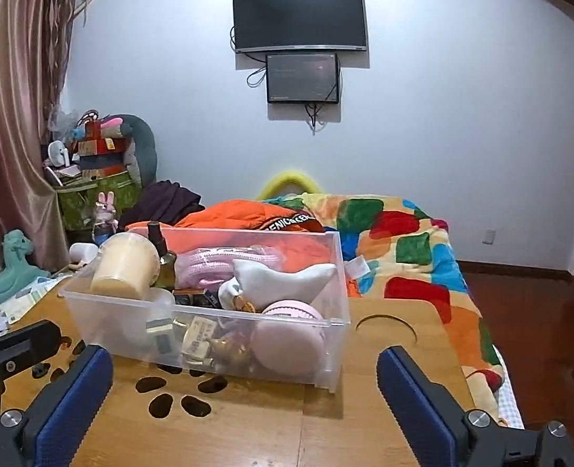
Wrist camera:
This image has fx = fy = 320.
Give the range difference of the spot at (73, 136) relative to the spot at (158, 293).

About 4 feet.

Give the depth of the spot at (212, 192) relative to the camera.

About 7 feet.

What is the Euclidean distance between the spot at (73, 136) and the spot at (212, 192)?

About 3 feet.

